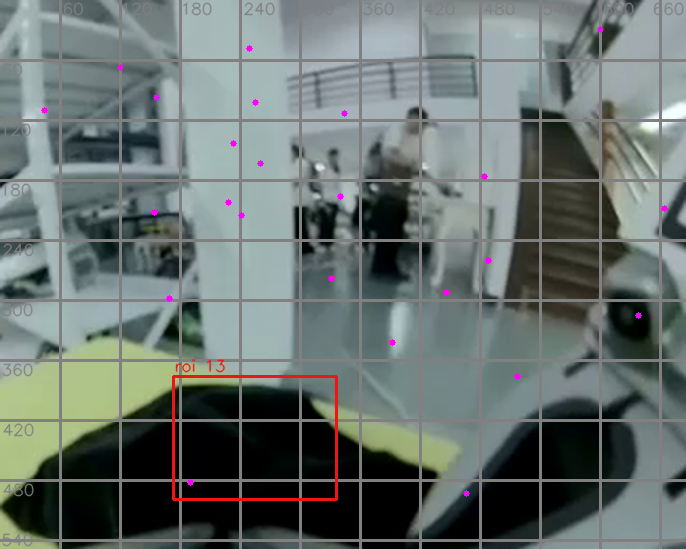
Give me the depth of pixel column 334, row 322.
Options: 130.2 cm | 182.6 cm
182.6 cm
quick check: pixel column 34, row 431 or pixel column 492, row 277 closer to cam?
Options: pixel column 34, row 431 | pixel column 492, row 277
pixel column 34, row 431
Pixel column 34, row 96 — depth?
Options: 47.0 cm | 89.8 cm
47.0 cm
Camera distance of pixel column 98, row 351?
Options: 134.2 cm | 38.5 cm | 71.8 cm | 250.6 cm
38.5 cm
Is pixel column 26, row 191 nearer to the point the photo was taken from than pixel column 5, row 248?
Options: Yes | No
Yes
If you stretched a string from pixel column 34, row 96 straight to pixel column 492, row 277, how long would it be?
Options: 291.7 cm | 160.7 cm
291.7 cm
